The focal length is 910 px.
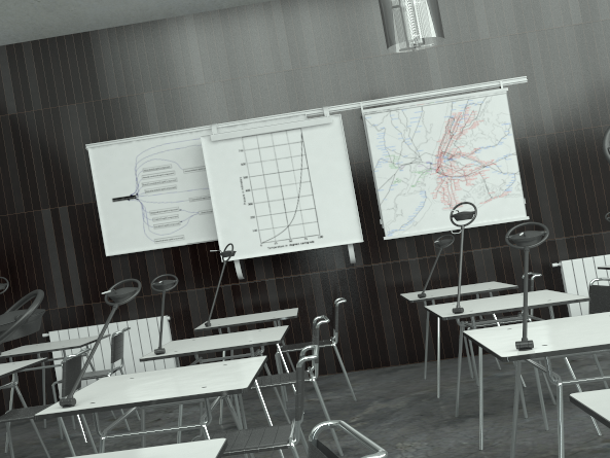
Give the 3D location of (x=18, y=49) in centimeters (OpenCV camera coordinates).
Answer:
(-254, -159, 797)

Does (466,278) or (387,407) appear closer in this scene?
(387,407)

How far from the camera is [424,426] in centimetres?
513

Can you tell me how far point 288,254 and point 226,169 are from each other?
904 mm

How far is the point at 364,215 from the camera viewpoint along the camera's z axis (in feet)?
25.6

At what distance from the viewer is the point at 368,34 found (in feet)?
25.9

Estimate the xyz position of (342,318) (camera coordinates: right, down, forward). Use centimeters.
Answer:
(31, 76, 780)

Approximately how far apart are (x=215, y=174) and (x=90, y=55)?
160cm

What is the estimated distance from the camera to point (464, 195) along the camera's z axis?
770 cm

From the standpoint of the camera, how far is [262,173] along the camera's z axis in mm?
7623

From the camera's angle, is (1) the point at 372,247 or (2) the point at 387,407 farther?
(1) the point at 372,247

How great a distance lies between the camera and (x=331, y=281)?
7.80 m

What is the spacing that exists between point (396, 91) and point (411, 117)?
33 centimetres

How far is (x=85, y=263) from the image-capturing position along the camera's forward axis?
25.8 feet

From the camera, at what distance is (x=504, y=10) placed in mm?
7870

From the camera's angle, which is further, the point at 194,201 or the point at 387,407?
the point at 194,201

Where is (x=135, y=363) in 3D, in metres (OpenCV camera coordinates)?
(-1.46, 1.16, 7.76)

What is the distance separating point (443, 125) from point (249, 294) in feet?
7.12

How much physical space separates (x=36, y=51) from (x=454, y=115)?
3675 millimetres

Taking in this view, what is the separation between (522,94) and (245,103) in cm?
234

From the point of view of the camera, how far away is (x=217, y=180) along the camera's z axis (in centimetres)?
763
